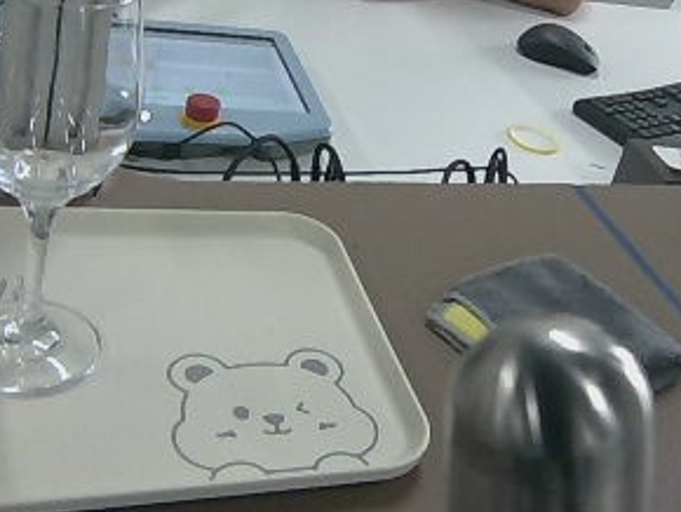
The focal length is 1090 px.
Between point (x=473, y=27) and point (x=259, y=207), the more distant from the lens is point (x=473, y=27).
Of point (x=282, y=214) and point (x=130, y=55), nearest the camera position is point (x=130, y=55).
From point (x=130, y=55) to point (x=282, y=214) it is 22.9 centimetres.
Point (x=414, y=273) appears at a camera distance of 69.5 centimetres.
